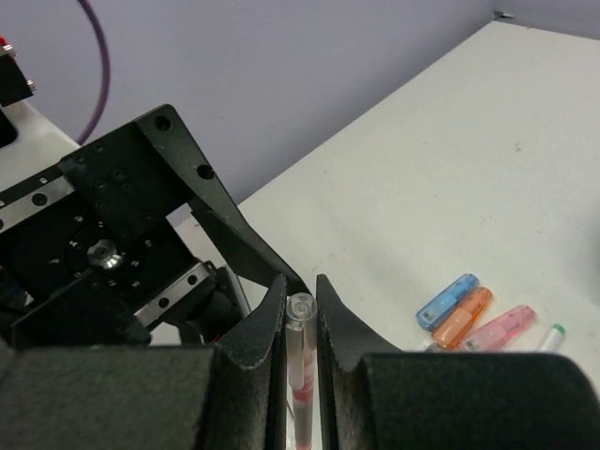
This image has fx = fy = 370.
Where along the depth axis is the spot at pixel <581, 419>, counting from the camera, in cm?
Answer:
Approx. 3.0 centimeters.
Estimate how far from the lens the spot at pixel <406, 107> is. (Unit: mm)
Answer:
Approx. 698 millimeters.
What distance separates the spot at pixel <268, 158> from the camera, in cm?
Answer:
Approx. 76.7 centimeters.
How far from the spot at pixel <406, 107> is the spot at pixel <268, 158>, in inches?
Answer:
Approx. 11.4 inches.
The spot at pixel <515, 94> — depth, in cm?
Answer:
Approx. 59.2 centimeters.
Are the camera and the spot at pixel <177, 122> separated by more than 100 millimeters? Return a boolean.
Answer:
True
